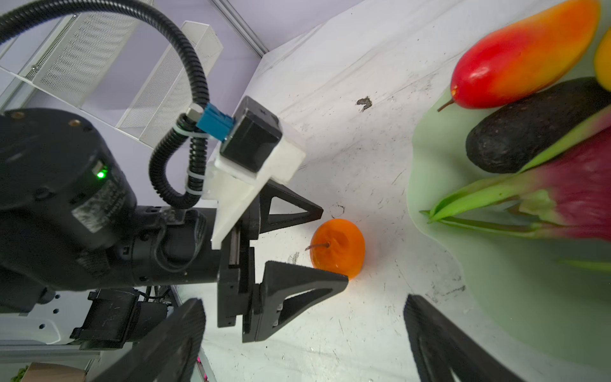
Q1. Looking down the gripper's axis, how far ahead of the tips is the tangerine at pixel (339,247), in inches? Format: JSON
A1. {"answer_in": 4.2}

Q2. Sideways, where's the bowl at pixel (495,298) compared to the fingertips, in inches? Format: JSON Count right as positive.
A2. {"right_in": 4.4}

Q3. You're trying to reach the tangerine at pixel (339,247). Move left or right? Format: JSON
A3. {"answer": "right"}

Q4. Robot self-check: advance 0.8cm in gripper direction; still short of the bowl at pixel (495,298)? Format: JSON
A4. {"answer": true}

